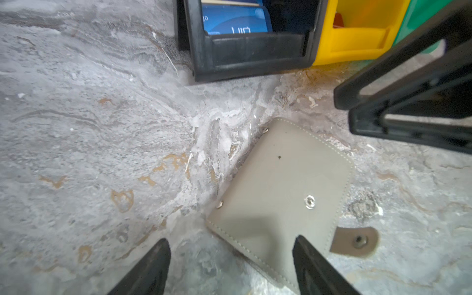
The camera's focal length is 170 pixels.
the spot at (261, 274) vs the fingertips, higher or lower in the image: Lower.
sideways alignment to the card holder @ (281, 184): 38 millimeters right.
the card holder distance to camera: 120 millimeters.
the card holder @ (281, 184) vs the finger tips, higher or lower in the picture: Higher.
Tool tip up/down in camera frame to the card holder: Up.
